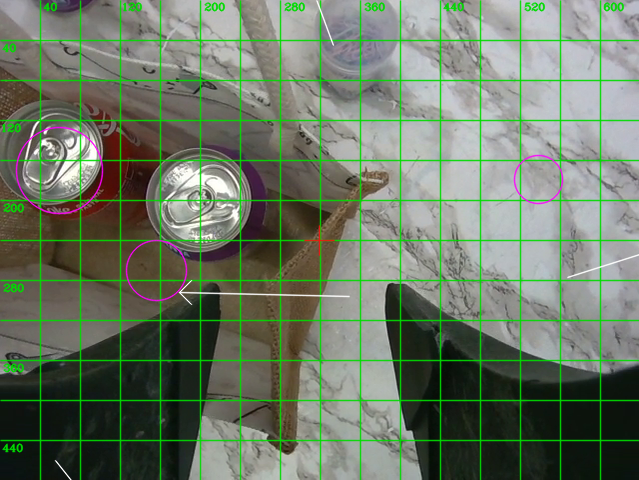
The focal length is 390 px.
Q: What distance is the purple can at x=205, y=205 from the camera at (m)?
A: 0.203 m
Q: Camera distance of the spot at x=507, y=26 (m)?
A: 0.330 m
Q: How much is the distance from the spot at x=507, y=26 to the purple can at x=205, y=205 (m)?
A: 0.301 m
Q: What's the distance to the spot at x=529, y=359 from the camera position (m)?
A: 0.077 m
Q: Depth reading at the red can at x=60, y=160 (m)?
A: 0.198 m
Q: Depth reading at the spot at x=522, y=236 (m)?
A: 0.327 m
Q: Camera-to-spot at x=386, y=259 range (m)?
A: 0.322 m
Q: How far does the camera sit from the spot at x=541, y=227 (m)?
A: 0.328 m
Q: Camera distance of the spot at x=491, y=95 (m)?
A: 0.329 m
